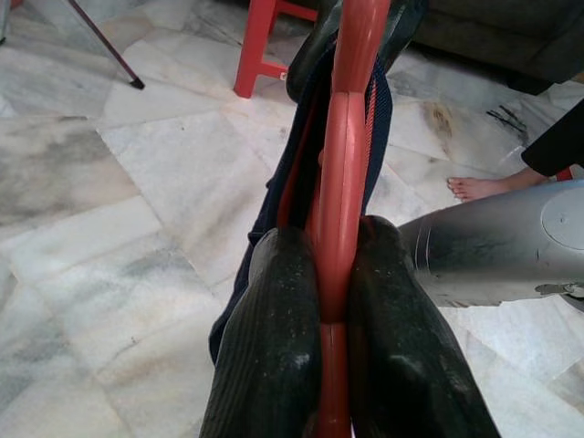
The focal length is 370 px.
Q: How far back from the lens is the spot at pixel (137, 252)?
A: The depth is 84.9 cm.
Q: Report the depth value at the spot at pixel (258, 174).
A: About 102.4 cm.
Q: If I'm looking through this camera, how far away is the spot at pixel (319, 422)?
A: Depth: 6.7 cm.
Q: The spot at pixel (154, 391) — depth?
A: The depth is 72.3 cm.
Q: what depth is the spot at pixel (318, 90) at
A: The camera is 11.4 cm from the spot at pixel (318, 90).
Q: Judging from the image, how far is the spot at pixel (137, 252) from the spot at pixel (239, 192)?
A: That's roughly 29.4 cm.
